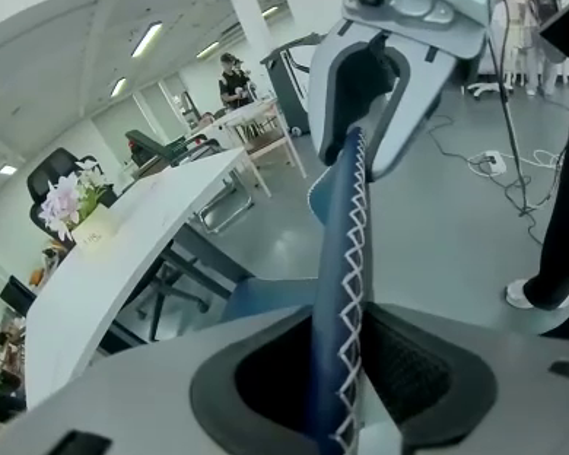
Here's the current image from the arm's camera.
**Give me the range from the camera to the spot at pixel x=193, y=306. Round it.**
Estimated at 4 ft.

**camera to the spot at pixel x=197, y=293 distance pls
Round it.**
The depth is 5 ft.

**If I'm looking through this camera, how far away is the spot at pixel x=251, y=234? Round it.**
Looks like 5 ft.

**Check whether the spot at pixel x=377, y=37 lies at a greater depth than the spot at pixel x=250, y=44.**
Nope

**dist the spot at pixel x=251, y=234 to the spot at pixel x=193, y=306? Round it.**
Approximately 2 ft.

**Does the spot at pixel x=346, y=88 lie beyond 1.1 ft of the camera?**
Nope

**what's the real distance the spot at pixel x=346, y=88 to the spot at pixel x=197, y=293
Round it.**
Close to 5 ft.

